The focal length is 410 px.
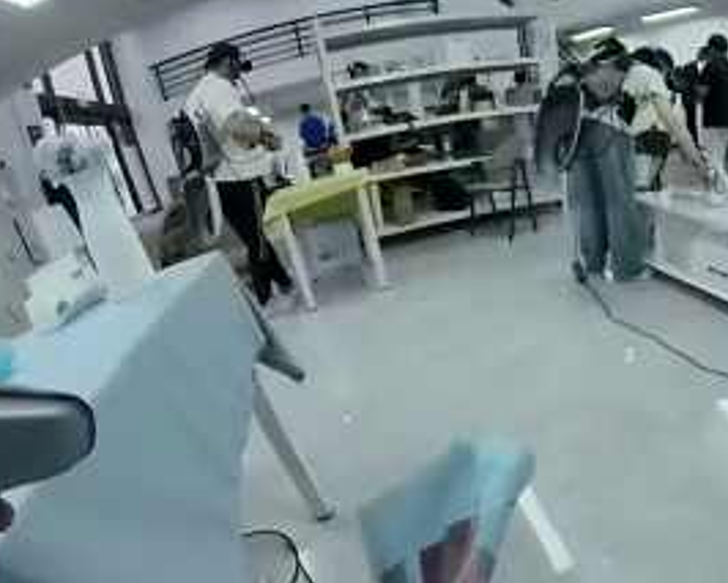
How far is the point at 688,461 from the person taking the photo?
883mm

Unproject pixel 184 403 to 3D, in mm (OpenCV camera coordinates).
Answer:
(-233, 132, 510)

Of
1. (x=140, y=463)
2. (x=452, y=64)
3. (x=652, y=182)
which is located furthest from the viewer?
(x=452, y=64)

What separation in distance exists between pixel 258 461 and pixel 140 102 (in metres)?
7.643

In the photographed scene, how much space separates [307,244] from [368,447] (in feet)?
8.490

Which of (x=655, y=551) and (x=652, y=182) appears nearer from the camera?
(x=655, y=551)

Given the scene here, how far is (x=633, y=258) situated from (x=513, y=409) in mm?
1376

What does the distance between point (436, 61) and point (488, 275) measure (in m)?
2.192

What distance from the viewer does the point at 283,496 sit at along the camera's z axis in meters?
1.252

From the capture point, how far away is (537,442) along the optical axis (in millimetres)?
1155

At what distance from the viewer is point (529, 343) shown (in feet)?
5.683

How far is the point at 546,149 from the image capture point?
2052 millimetres

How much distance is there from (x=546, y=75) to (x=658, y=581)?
435.6cm

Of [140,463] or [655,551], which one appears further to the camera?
[655,551]

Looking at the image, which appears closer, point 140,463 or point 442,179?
point 140,463

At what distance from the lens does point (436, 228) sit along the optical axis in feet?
13.835

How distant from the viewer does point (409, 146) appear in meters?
3.920

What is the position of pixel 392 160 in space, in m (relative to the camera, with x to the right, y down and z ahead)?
(0.232, -1.174, 3.775)

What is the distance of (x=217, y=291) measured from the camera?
78.4cm

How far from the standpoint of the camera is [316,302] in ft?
9.593

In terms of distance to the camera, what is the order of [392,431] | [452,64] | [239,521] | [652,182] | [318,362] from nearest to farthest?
[239,521] → [392,431] → [318,362] → [652,182] → [452,64]

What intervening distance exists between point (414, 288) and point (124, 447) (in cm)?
244.5

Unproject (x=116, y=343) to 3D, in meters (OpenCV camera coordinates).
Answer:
(-0.312, 0.051, 0.501)
